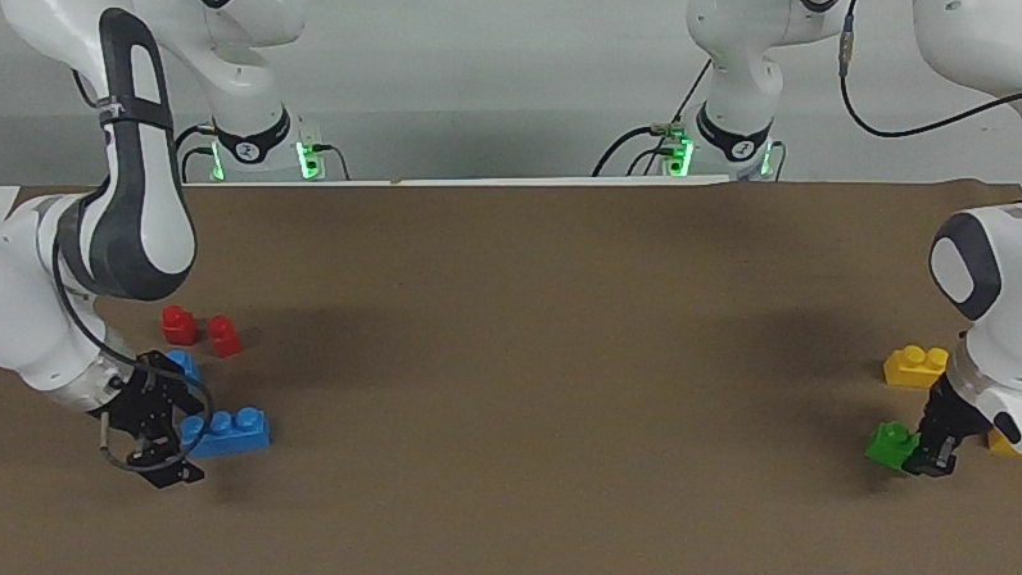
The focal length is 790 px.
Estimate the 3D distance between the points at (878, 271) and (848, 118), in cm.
98.7
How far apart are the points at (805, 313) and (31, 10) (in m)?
0.964
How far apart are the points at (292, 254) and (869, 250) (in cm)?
85.6
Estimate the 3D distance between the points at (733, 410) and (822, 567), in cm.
21.7
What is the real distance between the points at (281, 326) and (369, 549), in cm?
34.7
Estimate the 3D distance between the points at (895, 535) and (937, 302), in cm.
38.1
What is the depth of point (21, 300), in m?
0.661
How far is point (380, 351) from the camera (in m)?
1.056
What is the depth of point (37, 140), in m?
1.913
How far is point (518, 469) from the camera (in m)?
0.962
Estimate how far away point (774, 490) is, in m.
0.948
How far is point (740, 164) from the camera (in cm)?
134.4
